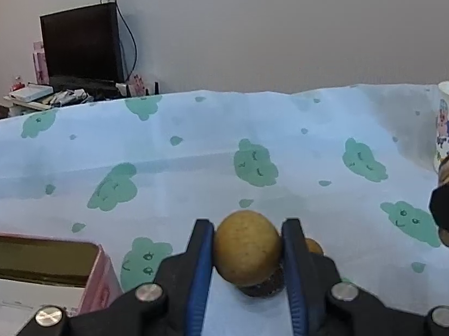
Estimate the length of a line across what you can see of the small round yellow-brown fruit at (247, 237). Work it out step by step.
True span ≈ 2.6 cm
Edges: (247, 210), (247, 286)
Span in the image = 286 - 210 = 76 px
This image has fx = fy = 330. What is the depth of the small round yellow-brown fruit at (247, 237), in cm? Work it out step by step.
Depth = focal length * true span / span in the image = 330 * 2.6 / 76 = 11.3 cm
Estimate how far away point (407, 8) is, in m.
1.053
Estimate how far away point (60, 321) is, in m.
0.062
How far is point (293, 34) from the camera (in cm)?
128.9
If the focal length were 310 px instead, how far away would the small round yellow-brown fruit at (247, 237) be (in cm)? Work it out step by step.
Depth = focal length * true span / span in the image = 310 * 2.6 / 76 = 10.6 cm
